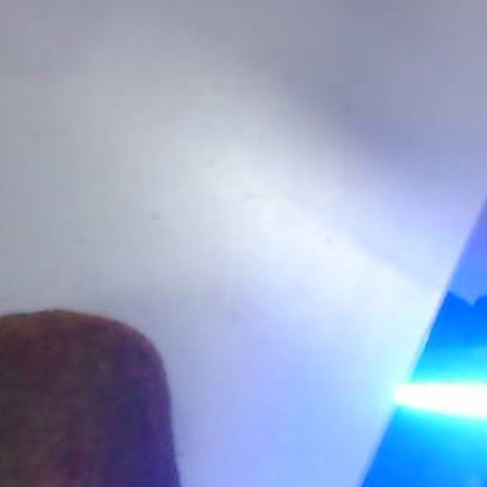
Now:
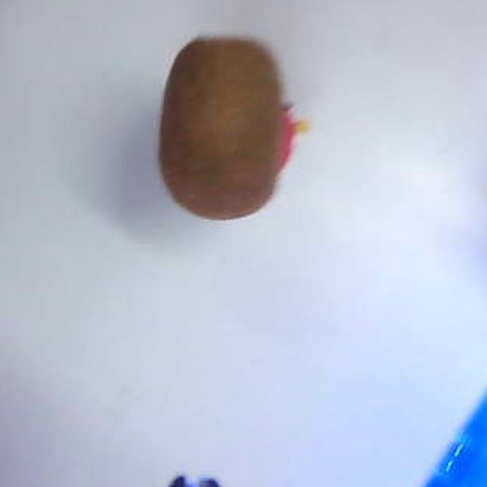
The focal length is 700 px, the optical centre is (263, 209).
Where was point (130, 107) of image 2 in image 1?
out of view
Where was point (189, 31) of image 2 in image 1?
out of view
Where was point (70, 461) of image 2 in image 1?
out of view
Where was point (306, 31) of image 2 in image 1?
out of view
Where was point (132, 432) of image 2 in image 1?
out of view
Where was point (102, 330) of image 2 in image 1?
out of view
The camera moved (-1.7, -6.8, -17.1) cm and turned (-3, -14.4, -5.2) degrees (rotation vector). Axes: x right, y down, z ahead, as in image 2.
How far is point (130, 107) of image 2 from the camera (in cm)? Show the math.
In image 1: out of view, so can't triangulate
Estimated depth ~ 35.7 cm
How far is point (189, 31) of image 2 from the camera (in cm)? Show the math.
In image 1: out of view, so can't triangulate
Estimated depth ~ 35.9 cm
